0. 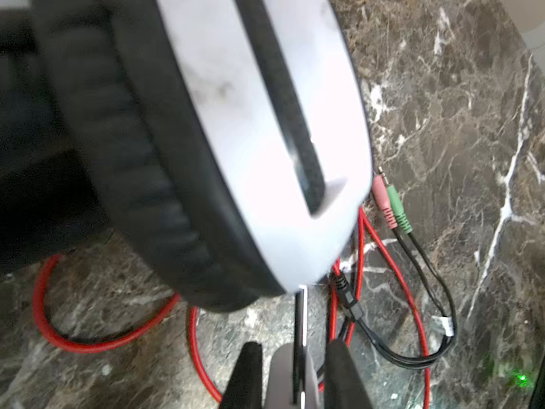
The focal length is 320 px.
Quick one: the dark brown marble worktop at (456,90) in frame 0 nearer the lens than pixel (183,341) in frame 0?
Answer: no
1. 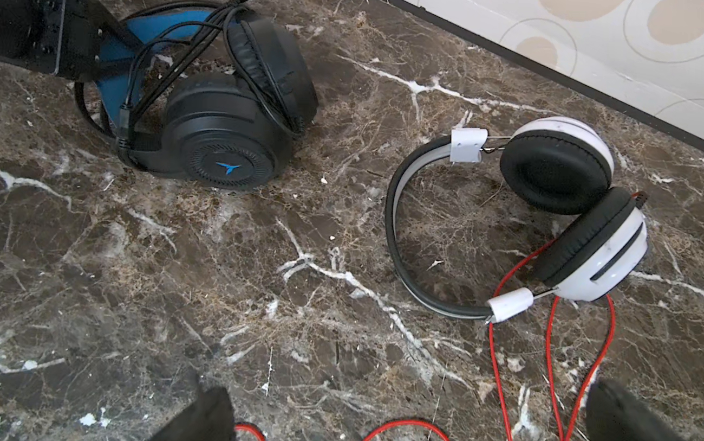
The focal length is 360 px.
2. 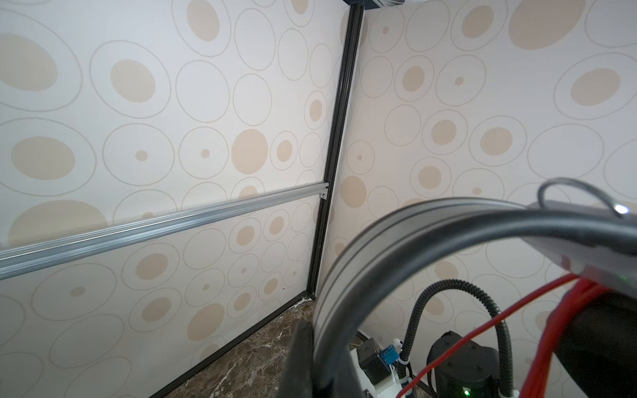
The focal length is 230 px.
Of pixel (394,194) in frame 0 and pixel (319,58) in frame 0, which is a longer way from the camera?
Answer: pixel (394,194) in frame 0
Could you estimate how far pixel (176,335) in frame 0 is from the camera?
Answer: 0.163 m
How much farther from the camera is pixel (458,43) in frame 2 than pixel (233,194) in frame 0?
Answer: 0.491 m
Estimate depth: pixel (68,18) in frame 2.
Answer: 0.301 m
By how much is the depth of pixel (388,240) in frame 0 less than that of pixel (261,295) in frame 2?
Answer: 0.565 m
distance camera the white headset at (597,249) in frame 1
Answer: 0.255 m
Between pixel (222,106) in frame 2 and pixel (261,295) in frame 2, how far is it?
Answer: 0.571 m
